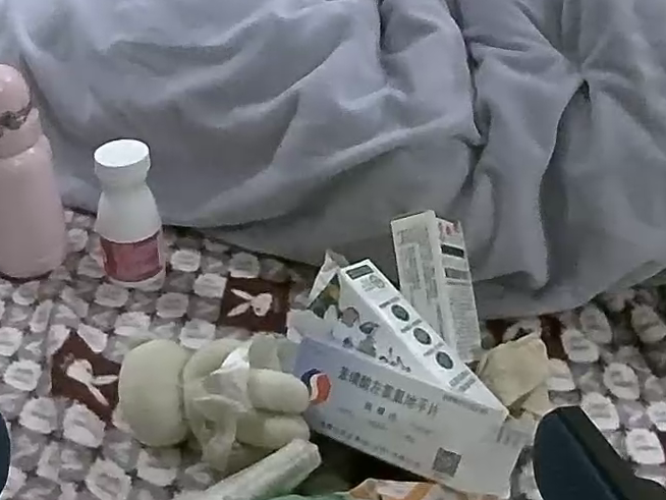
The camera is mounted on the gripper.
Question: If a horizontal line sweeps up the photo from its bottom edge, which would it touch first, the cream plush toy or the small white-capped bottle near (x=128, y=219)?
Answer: the cream plush toy

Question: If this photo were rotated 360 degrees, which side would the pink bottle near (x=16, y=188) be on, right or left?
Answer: left

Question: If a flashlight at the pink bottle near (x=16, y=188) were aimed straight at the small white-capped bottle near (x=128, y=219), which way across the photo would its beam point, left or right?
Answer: right

